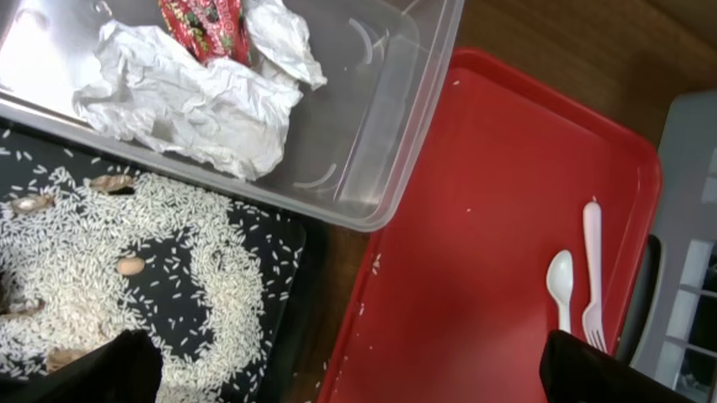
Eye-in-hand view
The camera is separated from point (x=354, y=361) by 34.2 cm.
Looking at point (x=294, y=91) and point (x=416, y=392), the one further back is point (x=416, y=392).
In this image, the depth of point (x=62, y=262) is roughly 27.2 cm.
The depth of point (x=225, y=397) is 30.8 cm.
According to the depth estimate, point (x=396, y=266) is 35.2 cm from the camera.
